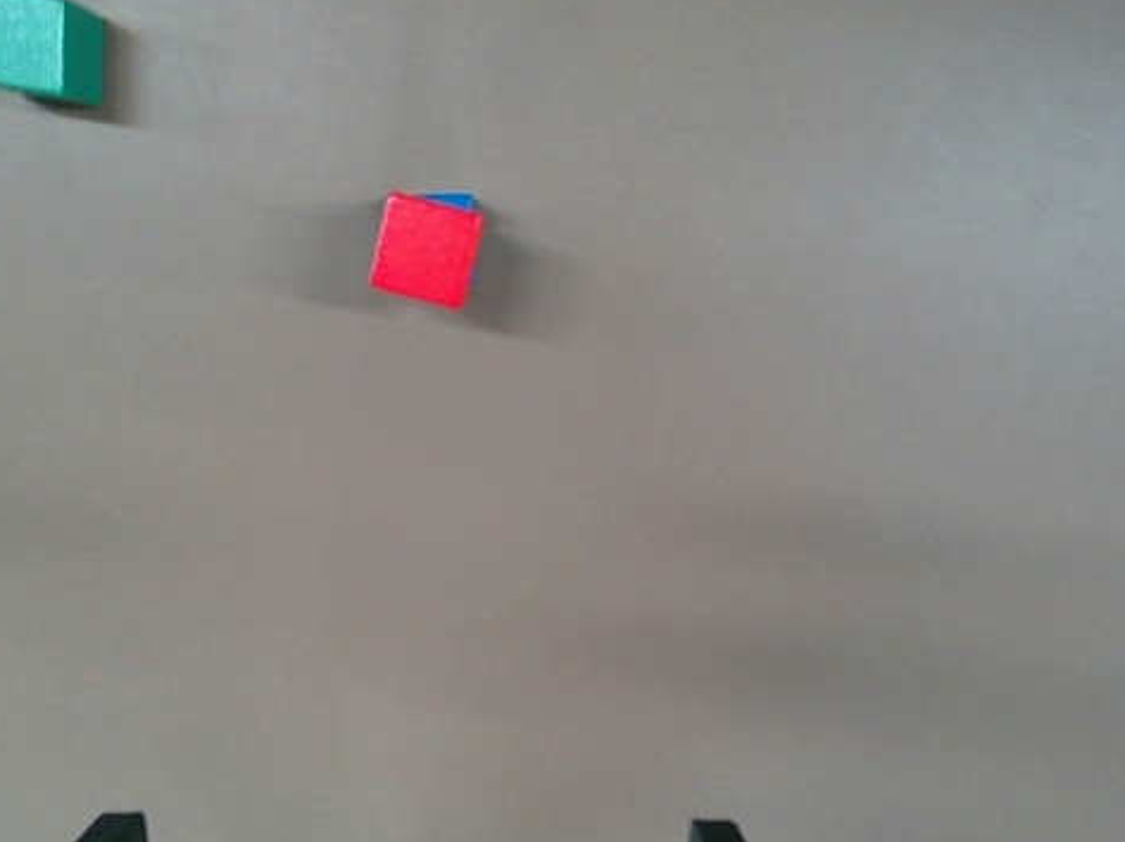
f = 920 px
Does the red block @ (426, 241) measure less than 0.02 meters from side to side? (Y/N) N.
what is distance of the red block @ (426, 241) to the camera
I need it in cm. 47.8 centimeters.
